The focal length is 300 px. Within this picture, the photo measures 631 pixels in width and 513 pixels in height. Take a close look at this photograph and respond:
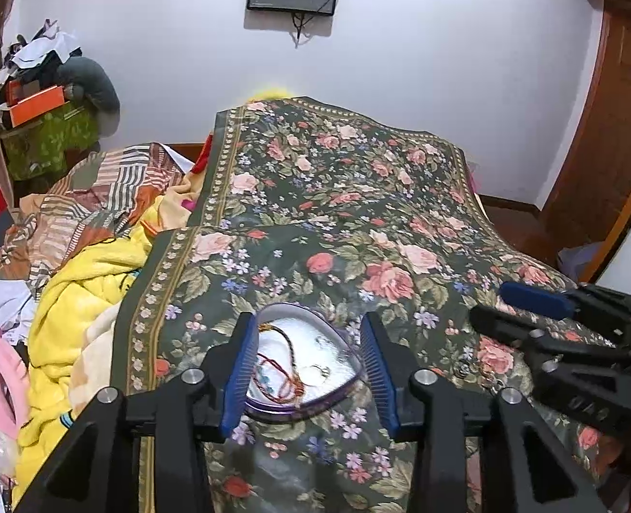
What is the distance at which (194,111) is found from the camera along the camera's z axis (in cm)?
131.1

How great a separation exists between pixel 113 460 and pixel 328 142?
2.509 feet

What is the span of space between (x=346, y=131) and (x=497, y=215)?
164.8 centimetres

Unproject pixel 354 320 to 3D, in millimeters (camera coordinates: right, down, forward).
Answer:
(39, 64, 290)

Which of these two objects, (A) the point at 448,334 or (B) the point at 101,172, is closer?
(A) the point at 448,334

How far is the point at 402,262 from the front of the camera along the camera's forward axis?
34.8cm

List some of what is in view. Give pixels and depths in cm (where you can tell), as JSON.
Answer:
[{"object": "ring", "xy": [317, 372]}, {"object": "heart-shaped jewelry box", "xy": [295, 307], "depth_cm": 26.2}, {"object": "yellow blanket", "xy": [78, 302], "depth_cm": 29.2}, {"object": "wooden door", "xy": [618, 128]}, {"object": "floral bedspread", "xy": [358, 205], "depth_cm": 48.0}]

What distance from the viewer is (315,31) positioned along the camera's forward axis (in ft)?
3.631

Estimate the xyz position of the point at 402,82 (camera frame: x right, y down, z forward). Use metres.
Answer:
(0.459, -0.902, 1.313)

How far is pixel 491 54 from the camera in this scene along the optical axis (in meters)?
1.169

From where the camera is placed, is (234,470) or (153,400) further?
(234,470)

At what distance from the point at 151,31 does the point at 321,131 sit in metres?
1.135

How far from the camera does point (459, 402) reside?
0.068m

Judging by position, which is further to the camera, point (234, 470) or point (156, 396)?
point (234, 470)

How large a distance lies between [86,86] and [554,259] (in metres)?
2.928

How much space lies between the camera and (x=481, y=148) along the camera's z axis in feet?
5.246

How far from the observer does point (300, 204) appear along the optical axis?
1.878 ft

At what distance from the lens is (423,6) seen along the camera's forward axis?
101.3cm
